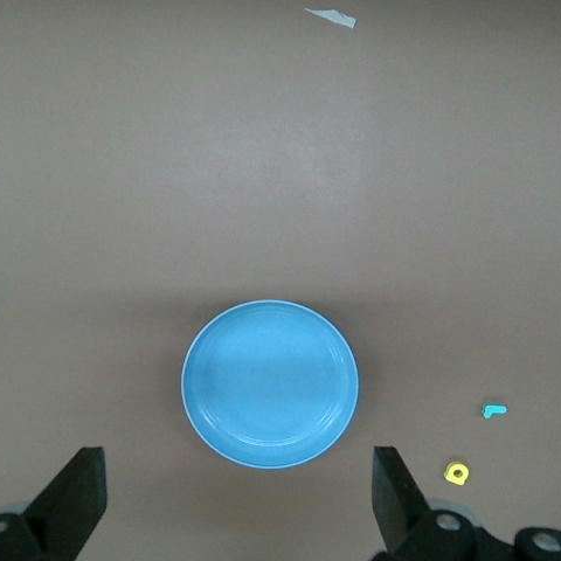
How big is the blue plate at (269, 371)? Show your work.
Real size ≈ 19.6 cm
Edge pixels: (181, 384), (357, 384)
Apparent size = 357 - 181 = 176 px
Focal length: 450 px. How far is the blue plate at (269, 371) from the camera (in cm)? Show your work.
Distance = focal length × real size / apparent size = 450 × 19.6 / 176 = 50.1 cm
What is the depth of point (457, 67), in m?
0.48
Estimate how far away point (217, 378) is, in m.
0.53
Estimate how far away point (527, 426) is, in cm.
53.4
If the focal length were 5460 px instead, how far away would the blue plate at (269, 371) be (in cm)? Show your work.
Distance = focal length × real size / apparent size = 5460 × 19.6 / 176 = 608.0 cm
